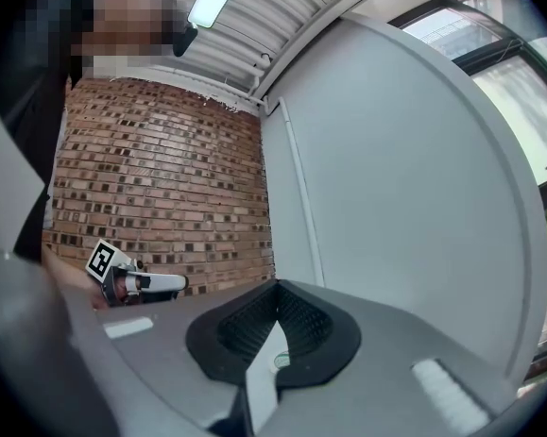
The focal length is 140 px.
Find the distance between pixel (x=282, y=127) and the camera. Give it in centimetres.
I'd estimate 105.5 cm.
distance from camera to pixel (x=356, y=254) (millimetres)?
It's about 566 mm away.
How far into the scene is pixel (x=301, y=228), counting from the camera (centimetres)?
That's 83.3 cm.
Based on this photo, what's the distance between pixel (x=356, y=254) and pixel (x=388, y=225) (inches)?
Roughly 7.3 in in a straight line.
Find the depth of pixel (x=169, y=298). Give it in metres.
It's 0.186 m away.
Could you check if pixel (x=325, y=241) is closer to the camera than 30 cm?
nope
